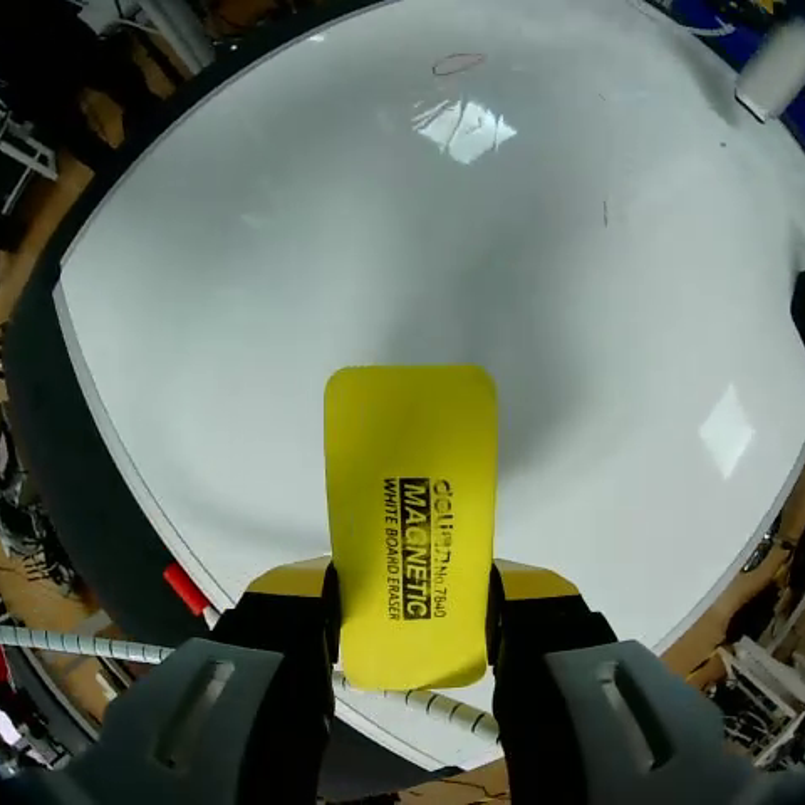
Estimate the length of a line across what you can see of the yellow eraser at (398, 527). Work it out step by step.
Real size ~ 4.3 cm
Edges: (331, 527), (492, 527)
Apparent size = 492 - 331 = 161 px
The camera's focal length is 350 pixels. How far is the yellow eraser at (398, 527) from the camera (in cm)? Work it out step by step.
Distance = focal length * real size / apparent size = 350 * 4.3 / 161 = 9.3 cm
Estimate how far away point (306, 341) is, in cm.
17.6
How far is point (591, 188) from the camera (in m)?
0.166
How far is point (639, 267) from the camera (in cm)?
16.7
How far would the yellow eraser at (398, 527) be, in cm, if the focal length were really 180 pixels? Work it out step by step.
Distance = focal length * real size / apparent size = 180 * 4.3 / 161 = 4.8 cm
